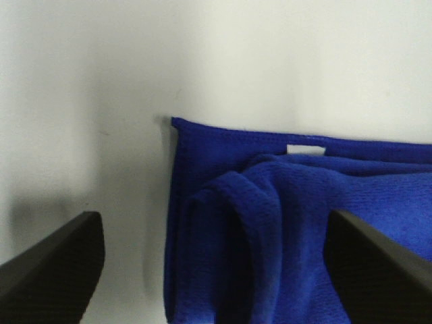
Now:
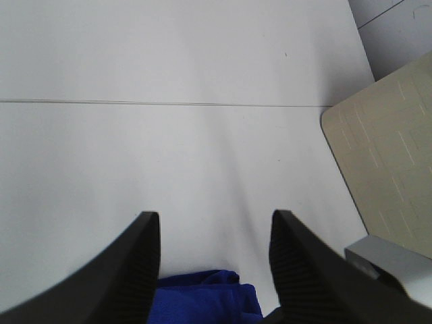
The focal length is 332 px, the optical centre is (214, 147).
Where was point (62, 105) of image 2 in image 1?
out of view
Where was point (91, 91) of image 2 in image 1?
out of view
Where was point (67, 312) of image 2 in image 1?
on the gripper
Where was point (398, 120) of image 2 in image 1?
out of view
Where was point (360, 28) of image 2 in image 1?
out of view
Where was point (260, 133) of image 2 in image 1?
out of view
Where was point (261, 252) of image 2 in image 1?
out of view
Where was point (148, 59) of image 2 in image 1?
out of view
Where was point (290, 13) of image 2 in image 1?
out of view
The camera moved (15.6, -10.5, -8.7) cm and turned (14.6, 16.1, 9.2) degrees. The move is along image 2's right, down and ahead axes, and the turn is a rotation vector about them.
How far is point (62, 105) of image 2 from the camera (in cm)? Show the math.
Same point in image 1: out of view, so can't triangulate
Depth by eye ≈ 34.1 cm
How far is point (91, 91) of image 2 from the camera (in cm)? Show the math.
Same point in image 1: out of view, so can't triangulate
Depth by eye ≈ 36.3 cm
